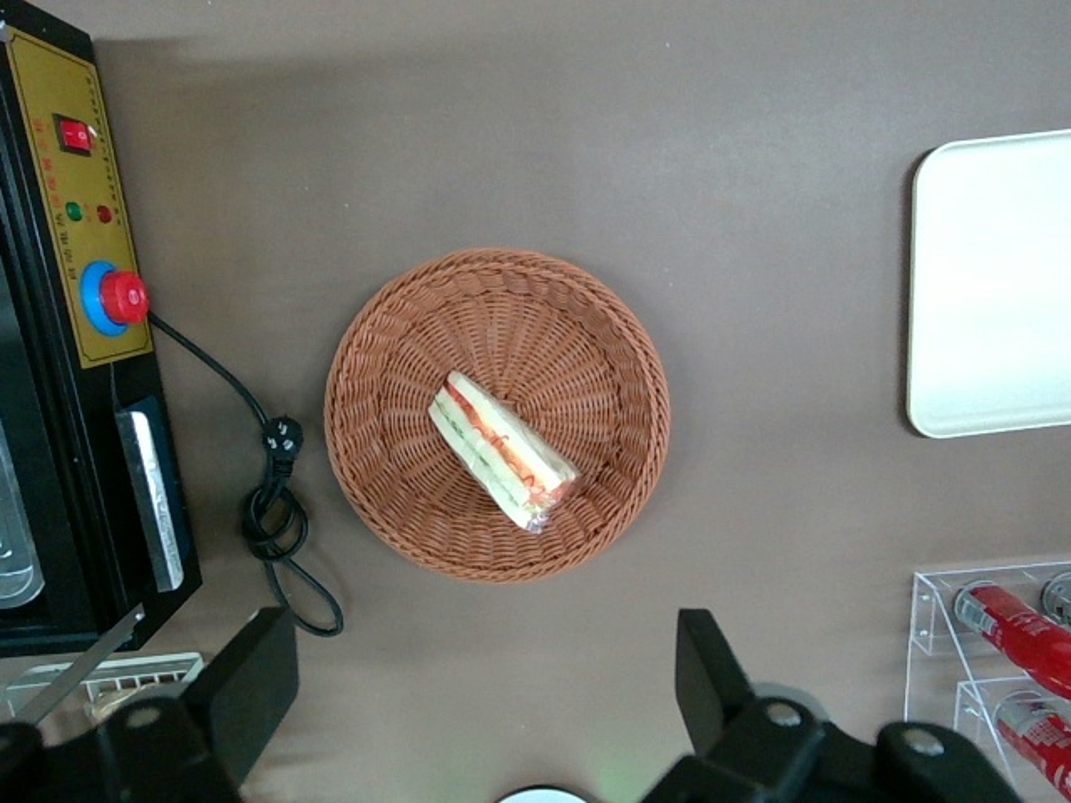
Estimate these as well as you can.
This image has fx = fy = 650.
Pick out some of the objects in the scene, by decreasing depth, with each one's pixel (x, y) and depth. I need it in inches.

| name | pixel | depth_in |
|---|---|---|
| black power cord | [275, 526] | 24.5 |
| white tray | [989, 330] | 23.4 |
| red soda can | [1031, 641] | 22.8 |
| brown wicker basket | [536, 330] | 22.5 |
| wrapped sandwich | [521, 472] | 19.7 |
| black oven | [94, 527] | 19.1 |

